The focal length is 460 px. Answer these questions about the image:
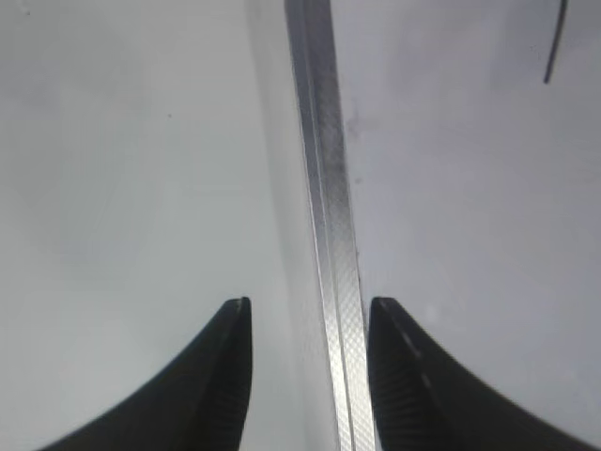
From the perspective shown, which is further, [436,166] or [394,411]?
[436,166]

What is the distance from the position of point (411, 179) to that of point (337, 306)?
0.068m

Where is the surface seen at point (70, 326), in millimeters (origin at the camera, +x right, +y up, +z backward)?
(-110, -56, -223)

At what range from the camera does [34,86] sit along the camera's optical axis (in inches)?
7.65

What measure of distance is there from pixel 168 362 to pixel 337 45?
16.8cm

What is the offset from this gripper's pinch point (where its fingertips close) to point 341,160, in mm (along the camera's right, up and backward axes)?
(15, 57, -79)

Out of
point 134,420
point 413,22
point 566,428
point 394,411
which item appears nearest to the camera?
point 134,420

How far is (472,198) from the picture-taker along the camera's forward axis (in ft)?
0.657

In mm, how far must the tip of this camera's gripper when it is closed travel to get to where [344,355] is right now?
110

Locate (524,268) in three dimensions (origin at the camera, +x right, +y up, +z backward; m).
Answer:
(0.100, -0.026, -0.207)

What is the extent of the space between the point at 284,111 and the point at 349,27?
0.042 m

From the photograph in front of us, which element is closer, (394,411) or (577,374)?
(394,411)

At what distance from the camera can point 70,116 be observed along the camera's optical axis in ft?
0.647

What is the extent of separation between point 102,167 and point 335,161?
0.102 m

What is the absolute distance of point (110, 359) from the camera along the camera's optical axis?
228mm

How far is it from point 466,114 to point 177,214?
132 millimetres

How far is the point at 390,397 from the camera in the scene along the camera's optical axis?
0.096m

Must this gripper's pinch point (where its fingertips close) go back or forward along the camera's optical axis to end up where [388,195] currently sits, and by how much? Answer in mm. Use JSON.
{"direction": "forward", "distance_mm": 81}

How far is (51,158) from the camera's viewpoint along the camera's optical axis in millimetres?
202

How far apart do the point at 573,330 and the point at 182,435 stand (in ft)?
0.682

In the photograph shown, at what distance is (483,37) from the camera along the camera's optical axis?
18.4 cm

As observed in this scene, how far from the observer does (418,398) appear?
0.246ft

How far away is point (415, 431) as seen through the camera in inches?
3.02

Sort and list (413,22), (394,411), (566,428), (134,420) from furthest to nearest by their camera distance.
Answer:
(566,428), (413,22), (394,411), (134,420)

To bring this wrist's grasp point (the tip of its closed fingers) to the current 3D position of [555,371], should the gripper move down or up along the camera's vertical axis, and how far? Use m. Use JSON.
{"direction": "down", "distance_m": 0.041}

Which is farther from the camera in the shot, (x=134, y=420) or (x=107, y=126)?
(x=107, y=126)

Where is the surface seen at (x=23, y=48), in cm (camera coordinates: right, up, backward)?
(-11.4, 6.6, -19.1)
